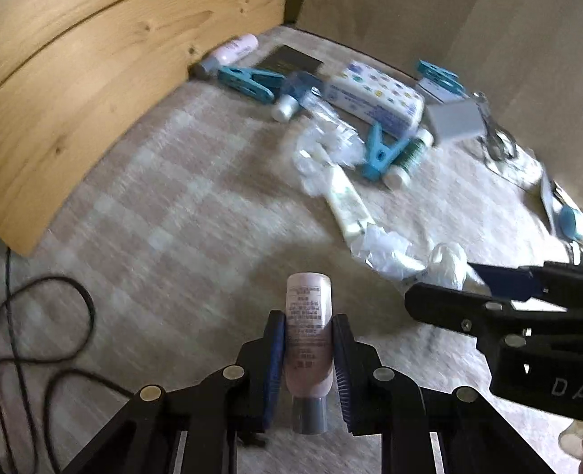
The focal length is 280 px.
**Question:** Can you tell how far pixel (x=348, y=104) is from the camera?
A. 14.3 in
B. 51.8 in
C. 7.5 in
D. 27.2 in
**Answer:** C

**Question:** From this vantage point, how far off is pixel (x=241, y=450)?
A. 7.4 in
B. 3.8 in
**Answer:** B

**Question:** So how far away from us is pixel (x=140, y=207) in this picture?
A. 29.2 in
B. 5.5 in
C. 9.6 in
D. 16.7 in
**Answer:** B

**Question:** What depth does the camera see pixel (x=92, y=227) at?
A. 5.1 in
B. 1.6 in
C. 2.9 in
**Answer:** A

